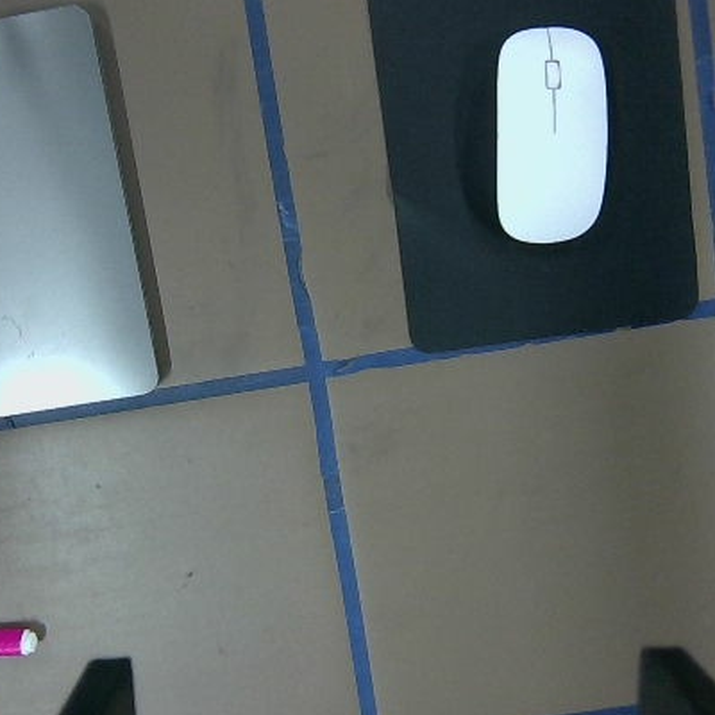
The mouse at pixel [549, 133], relative to the gripper: left side or right side? Answer: Looks like right.
Distance of the mouse at pixel [549, 133] from the lens? In inches, please. Roughly is fine. Answer: The mouse at pixel [549, 133] sits about 17 inches away.
To point my fingers straight at the mouse at pixel [549, 133], up or down in my image? Answer: Should be up.
